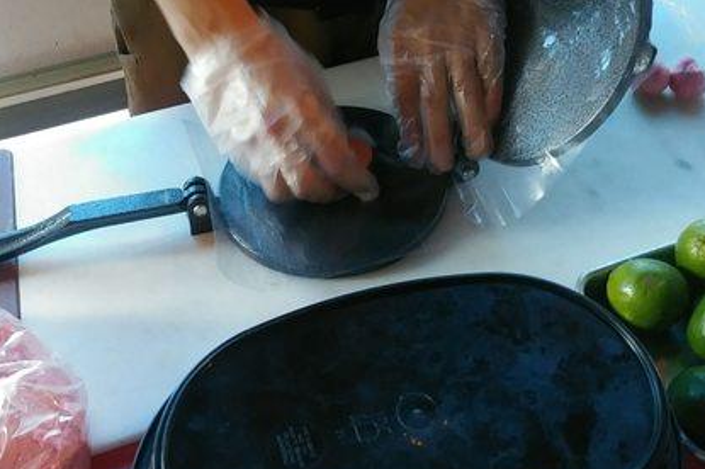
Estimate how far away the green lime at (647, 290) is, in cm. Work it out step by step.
Edges: (606, 294), (689, 294)
Real size ≈ 6.3 cm
Size in the image = 689 - 606 = 83 px
Focal length ≈ 780 px
Depth = focal length × real size / size in the image = 780 × 6.3 / 83 = 59.2 cm
